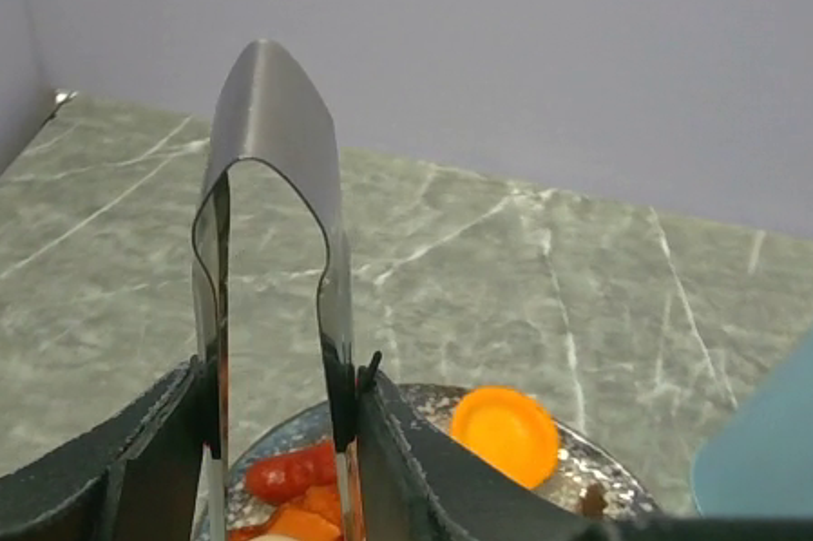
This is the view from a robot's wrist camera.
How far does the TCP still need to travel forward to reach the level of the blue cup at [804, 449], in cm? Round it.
8 cm
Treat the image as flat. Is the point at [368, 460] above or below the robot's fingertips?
Below
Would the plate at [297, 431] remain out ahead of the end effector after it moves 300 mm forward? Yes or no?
No
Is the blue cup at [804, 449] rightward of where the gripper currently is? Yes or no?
Yes
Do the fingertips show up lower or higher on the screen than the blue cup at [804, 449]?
Higher
